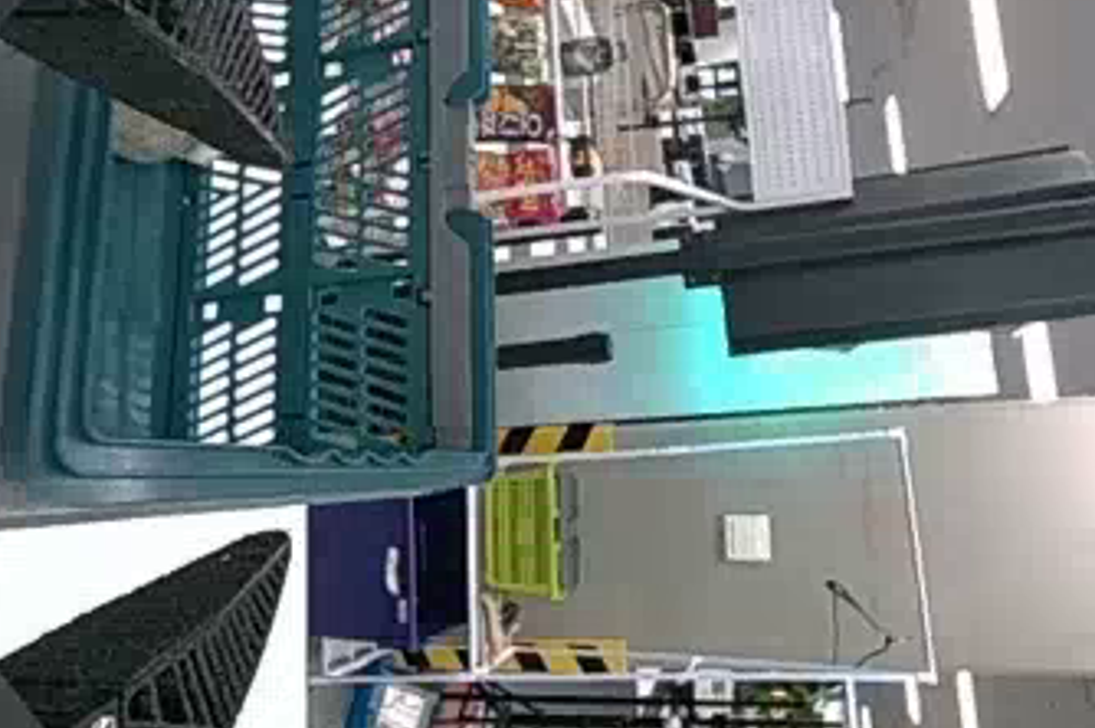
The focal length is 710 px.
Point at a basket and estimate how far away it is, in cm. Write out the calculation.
Position in the image: (532, 493)
Endpoints: (532, 467), (532, 595)
Size in pixels = 595 - 467 = 128 px
Physical size ~ 32.9 cm
Depth = focal length * physical size / size in pixels = 710 * 32.9 / 128 = 182.5 cm
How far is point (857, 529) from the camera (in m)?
1.926
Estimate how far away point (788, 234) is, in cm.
136.5
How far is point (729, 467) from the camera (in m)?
2.041
